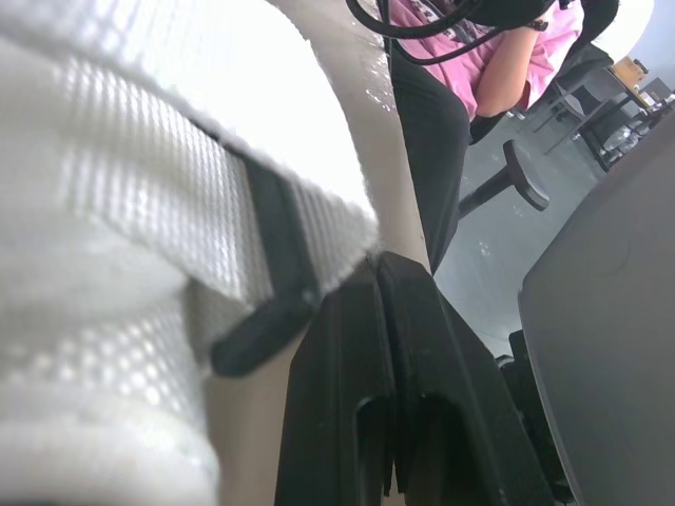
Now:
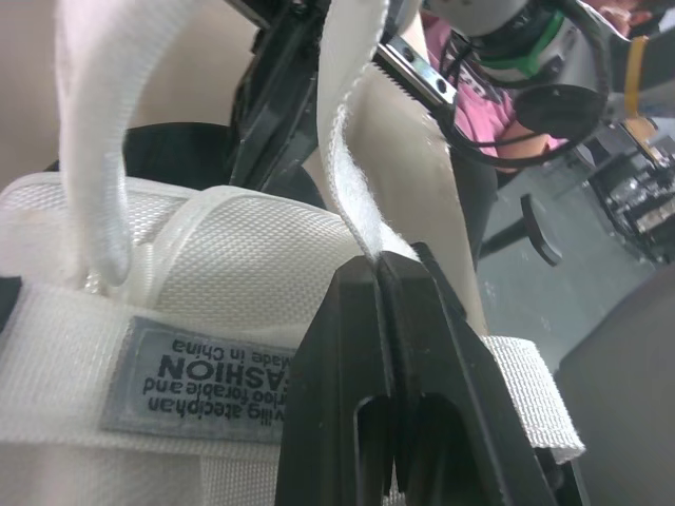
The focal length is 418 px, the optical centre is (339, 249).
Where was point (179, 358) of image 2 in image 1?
out of view
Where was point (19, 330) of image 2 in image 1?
out of view
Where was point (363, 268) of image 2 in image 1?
on the gripper
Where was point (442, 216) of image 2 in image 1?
[368, 118]
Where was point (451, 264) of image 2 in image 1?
[377, 167]
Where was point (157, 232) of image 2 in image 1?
out of view
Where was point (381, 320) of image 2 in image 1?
on the gripper
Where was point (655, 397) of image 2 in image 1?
[625, 297]
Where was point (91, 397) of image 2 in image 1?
out of view
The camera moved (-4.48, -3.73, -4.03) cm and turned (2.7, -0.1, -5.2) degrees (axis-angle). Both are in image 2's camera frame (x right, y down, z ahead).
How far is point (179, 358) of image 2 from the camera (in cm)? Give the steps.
Same point in image 1: out of view, so can't triangulate
Estimated depth ≈ 7.7 cm
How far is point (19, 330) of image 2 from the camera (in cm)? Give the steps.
Same point in image 1: out of view, so can't triangulate
Estimated depth ≈ 6.8 cm
